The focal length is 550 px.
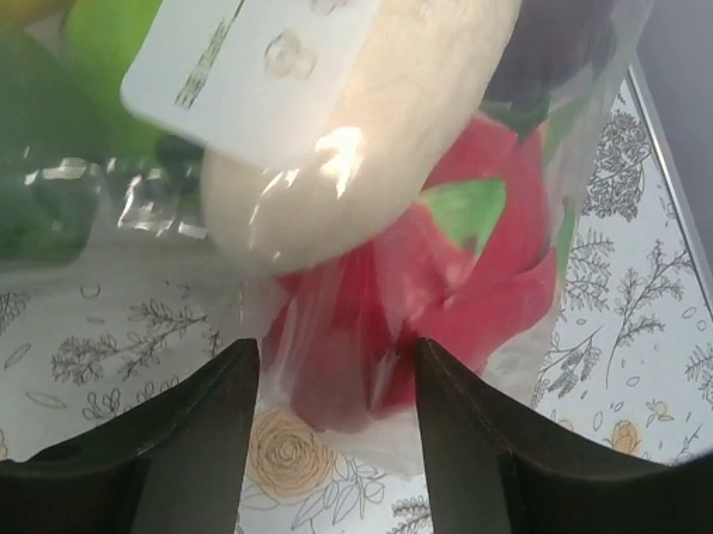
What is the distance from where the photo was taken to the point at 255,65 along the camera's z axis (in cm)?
10.7

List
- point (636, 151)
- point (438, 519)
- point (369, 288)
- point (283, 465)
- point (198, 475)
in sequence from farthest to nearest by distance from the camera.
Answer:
1. point (636, 151)
2. point (283, 465)
3. point (369, 288)
4. point (438, 519)
5. point (198, 475)

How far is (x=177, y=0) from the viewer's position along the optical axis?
10.8cm

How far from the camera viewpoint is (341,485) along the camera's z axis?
226mm

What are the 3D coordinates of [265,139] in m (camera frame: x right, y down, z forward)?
(-0.017, -0.024, 0.105)

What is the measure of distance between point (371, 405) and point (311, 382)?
1.8 centimetres

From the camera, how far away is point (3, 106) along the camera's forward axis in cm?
10.8

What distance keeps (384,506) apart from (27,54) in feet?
0.67

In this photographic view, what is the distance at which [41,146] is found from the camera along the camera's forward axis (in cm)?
10.9

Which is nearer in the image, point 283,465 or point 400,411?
point 400,411

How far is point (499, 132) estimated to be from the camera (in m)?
0.16

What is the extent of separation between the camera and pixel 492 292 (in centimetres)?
15.5

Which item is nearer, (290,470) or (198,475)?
(198,475)

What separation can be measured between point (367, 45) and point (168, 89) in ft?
0.13

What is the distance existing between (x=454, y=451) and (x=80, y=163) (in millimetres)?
92

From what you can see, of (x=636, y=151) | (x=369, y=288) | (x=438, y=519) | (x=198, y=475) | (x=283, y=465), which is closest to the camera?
(x=198, y=475)

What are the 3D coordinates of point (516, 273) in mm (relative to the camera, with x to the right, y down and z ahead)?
(45, 2, 158)

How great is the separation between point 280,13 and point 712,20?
0.30 meters

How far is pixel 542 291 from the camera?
16.6 centimetres

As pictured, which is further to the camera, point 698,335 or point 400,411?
point 698,335

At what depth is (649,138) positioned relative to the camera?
1.024ft

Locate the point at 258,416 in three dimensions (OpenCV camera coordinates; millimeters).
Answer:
(-39, 60, 217)
